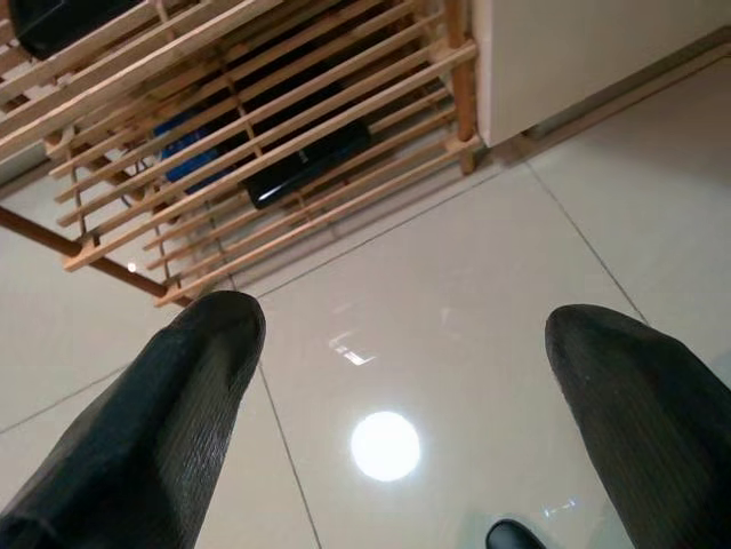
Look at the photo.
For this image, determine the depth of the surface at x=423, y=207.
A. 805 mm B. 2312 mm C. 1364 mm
A

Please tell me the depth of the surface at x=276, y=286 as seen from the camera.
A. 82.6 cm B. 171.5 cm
A

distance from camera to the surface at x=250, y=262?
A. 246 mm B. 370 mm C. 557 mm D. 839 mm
D

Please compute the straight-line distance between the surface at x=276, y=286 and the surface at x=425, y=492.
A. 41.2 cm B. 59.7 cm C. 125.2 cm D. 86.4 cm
A

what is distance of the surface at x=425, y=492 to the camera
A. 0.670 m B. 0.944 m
A

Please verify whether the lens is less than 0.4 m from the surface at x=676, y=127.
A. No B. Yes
A

